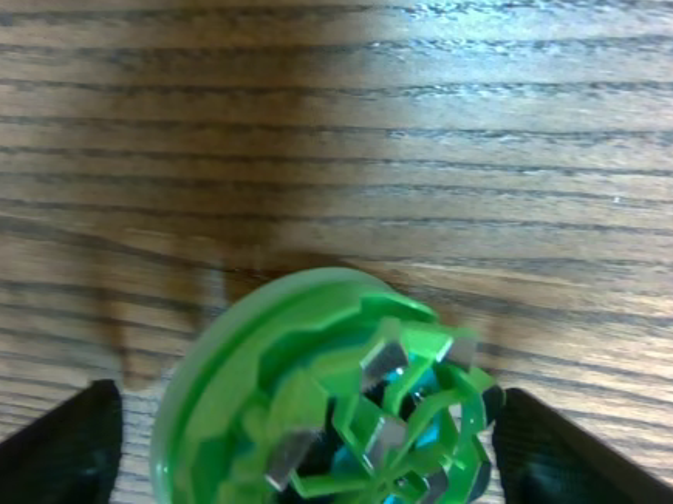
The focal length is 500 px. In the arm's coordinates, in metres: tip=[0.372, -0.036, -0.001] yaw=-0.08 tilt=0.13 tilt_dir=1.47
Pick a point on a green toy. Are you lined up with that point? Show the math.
Green toy: at (331, 402)
Where the gripper would land: (306, 404)
Error right in the picture: about 0.004 m
Error up in the picture: about 0.013 m
Picture right, in the arm's axes = (cos(yaw), sin(yaw)) = (cos(-0.08), sin(-0.08)) = (0.997, -0.080)
Picture up, in the arm's axes = (-sin(yaw), cos(yaw)) = (0.080, 0.997)
Move = error right * picture right + error up * picture up = 0.004 * (0.997, -0.080) + 0.013 * (0.080, 0.997) = (0.005, 0.013) m
Goal = tip + move = (0.372, -0.036) + (0.005, 0.013) = (0.377, -0.023) m
Distance to move = sqrt(0.005^2 + 0.013^2) = 0.014 m
Lined up (within 0.02 m)? 0.014 < 0.02, so yes
